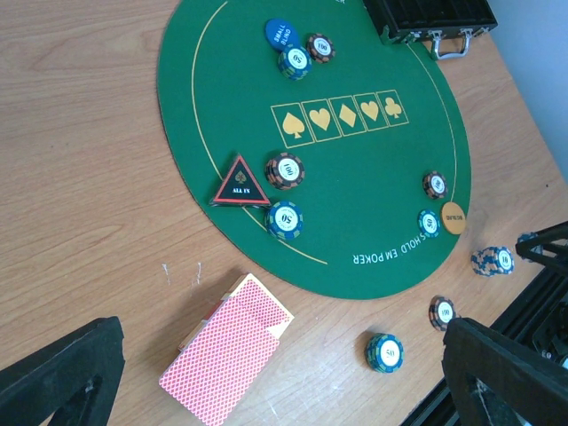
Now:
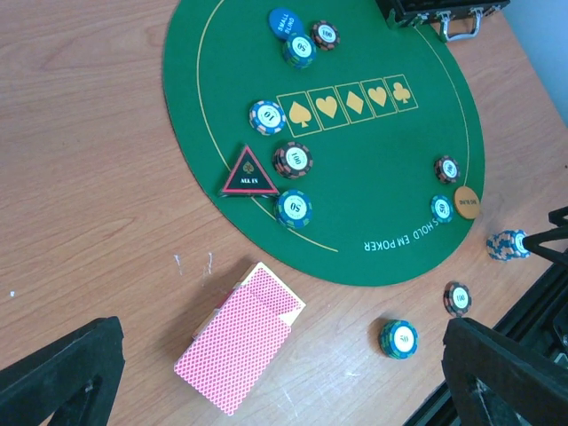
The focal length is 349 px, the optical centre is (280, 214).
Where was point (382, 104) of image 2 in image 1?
[374, 118]
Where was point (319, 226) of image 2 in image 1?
[310, 238]
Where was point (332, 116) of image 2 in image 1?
[325, 128]
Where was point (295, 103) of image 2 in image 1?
[288, 114]
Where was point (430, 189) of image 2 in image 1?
[419, 204]
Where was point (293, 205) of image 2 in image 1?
[284, 216]
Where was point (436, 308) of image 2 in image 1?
[421, 322]
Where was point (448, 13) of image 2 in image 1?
[439, 33]
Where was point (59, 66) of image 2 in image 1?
[50, 66]
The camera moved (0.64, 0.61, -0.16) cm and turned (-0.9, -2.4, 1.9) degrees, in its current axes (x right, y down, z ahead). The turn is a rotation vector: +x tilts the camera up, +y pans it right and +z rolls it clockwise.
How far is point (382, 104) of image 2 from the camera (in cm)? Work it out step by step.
Match in image 1: (374, 118)
Lens distortion: small
With the camera's turn undone = (374, 118) rotated by (0.9, 2.4, -1.9) degrees = (387, 108)
Disparity in x = 387 − 382 = 5 px, too small to triangulate
Depth by eye ≈ 48.3 cm
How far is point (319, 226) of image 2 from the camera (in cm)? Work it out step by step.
Match in image 1: (310, 238)
Lens distortion: small
With the camera's turn undone = (310, 238) rotated by (0.9, 2.4, -1.9) degrees = (325, 231)
Disparity in x = 325 − 319 = 6 px, too small to triangulate
Depth by eye ≈ 39.7 cm
